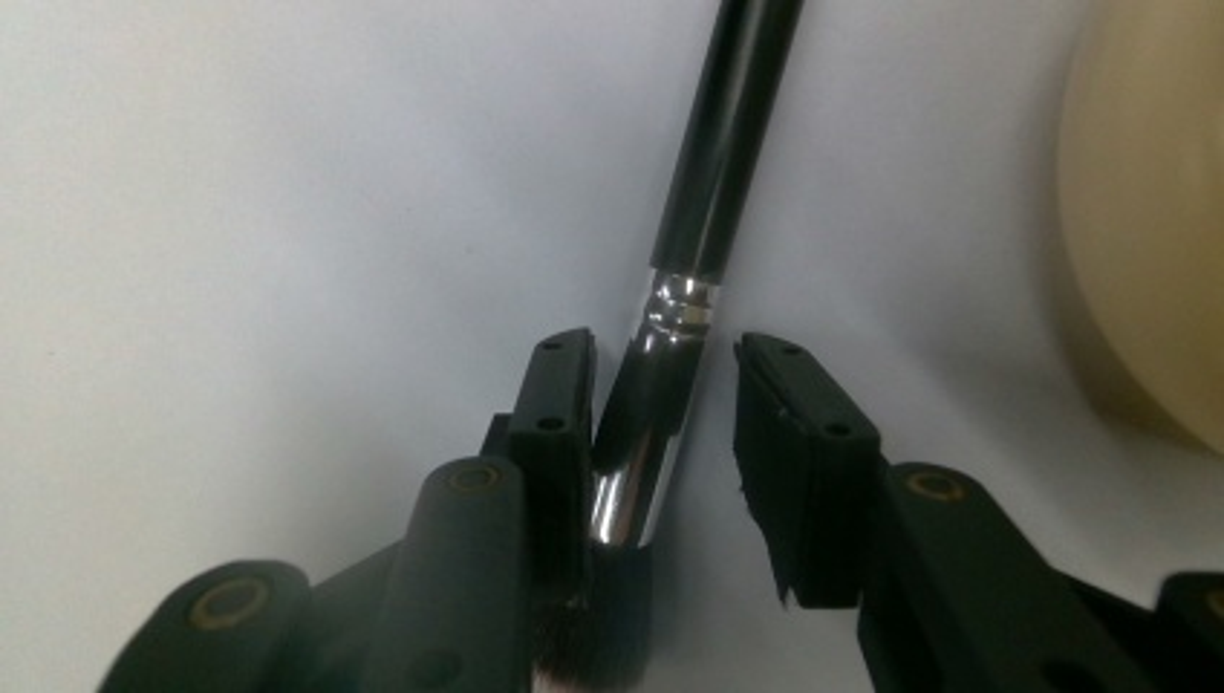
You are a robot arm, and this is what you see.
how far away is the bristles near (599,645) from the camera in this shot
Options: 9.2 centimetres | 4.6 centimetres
9.2 centimetres
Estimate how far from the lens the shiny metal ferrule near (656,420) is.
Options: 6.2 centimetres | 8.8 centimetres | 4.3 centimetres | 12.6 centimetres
8.8 centimetres
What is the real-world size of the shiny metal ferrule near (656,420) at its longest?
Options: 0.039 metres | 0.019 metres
0.039 metres
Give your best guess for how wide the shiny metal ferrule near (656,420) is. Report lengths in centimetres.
1.1 centimetres
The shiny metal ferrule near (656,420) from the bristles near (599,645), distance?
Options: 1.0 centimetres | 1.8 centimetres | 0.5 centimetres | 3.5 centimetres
3.5 centimetres
